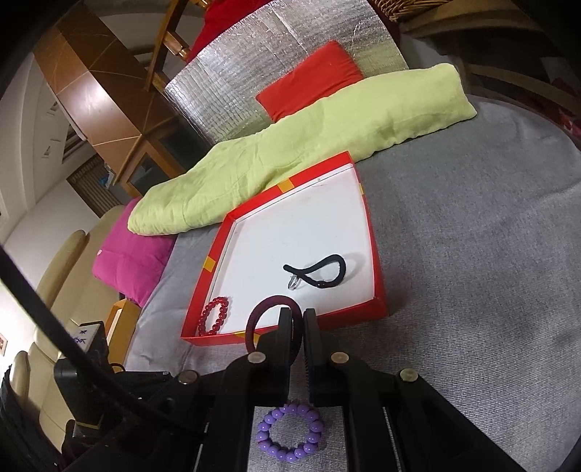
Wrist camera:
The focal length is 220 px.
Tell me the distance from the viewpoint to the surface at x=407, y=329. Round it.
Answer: around 15 centimeters
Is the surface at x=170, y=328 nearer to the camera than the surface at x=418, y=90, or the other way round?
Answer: the surface at x=418, y=90
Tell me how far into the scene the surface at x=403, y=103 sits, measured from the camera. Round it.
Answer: around 26 centimeters
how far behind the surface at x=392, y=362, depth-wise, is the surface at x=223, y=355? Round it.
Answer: around 10 centimeters
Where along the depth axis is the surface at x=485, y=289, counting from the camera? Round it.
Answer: around 12 centimeters
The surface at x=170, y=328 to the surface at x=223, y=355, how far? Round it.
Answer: around 19 centimeters
